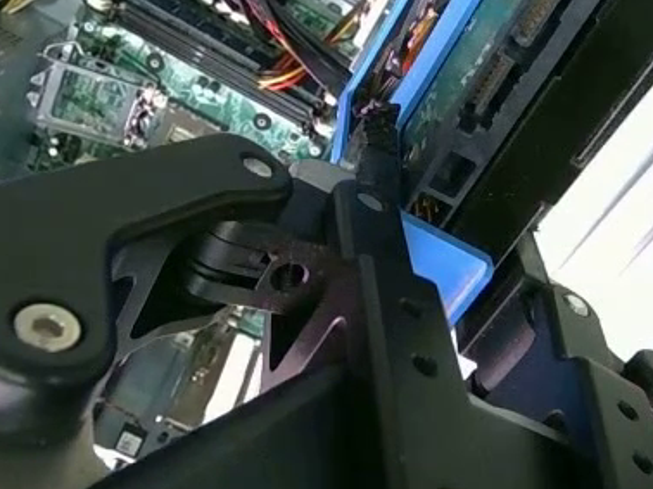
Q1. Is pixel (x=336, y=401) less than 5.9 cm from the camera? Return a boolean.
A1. False

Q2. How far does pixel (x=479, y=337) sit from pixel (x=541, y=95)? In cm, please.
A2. Around 4.7 cm.

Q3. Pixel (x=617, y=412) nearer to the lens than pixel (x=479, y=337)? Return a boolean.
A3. True

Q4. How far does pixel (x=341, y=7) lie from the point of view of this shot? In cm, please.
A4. Around 41.2 cm.

